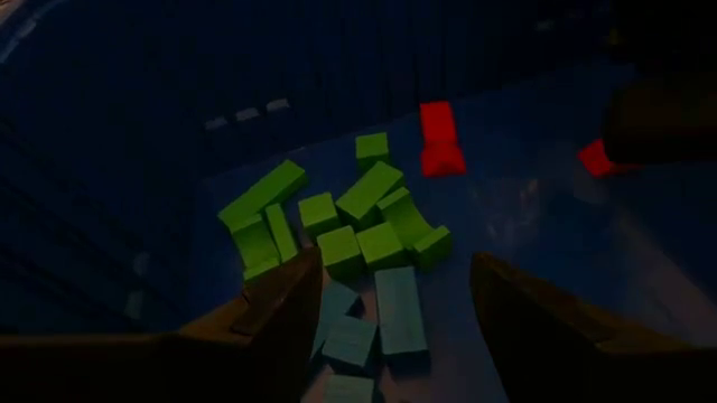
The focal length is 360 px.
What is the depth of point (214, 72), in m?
0.331
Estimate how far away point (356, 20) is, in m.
0.321
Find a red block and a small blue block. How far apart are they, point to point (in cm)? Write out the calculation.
Red block: pixel (441, 156), depth ≈ 34.5 cm
Small blue block: pixel (340, 297), depth ≈ 26.6 cm
Gap in the image plane ≈ 14.7 cm
Depth gap = 34.5 − 26.6 = 7.9 cm
Straight-line distance = √(gap in the image plane² + depth gap²) = √(14.7² + 7.9²) = 16.7 cm
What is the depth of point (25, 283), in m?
0.182
